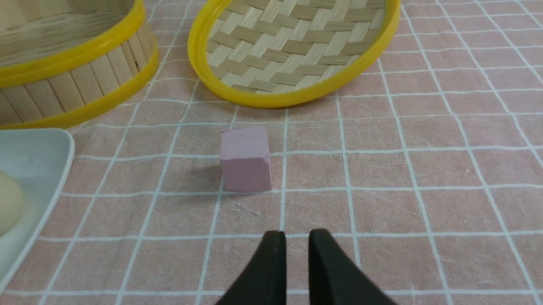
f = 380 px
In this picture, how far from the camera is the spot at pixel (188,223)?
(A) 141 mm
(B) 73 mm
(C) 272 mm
C
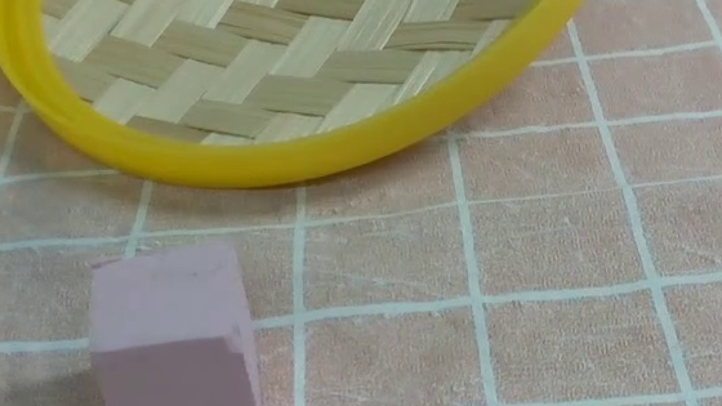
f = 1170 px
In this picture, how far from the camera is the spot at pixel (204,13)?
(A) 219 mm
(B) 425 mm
B
